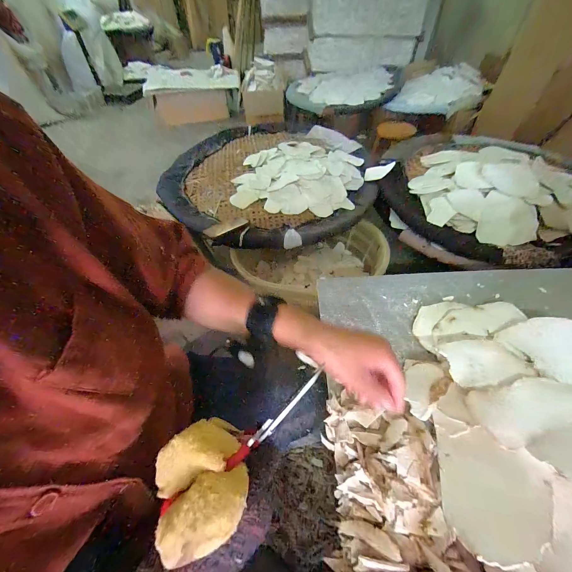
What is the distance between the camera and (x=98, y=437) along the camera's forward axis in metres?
0.18

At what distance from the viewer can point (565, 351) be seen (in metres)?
0.33

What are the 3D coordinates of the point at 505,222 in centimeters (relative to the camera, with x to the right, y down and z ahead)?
(70.2, -20.4, 80.5)

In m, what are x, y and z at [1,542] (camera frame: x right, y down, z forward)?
(-0.162, 0.146, 0.143)

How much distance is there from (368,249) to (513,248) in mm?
469

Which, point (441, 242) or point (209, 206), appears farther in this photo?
point (209, 206)

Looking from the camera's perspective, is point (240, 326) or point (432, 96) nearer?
point (240, 326)

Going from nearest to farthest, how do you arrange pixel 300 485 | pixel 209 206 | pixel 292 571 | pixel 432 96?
pixel 292 571 < pixel 300 485 < pixel 209 206 < pixel 432 96

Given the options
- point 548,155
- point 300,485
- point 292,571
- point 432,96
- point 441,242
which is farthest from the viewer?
point 432,96

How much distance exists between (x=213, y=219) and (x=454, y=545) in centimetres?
103.0

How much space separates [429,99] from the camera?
5.619 ft

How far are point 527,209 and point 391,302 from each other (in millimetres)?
737

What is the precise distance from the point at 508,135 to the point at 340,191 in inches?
50.22

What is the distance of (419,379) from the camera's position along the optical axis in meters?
0.34

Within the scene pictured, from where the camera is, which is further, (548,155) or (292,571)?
(548,155)

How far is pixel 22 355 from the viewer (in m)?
0.15

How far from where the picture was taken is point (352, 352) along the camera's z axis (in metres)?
0.28

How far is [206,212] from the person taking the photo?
1026 mm

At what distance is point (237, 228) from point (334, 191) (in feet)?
1.38

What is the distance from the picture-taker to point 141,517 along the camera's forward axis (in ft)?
0.75

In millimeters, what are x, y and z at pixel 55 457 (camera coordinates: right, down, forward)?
(-151, 112, 164)

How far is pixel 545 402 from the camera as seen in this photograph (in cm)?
28.4

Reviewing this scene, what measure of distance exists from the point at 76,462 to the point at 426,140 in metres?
1.61
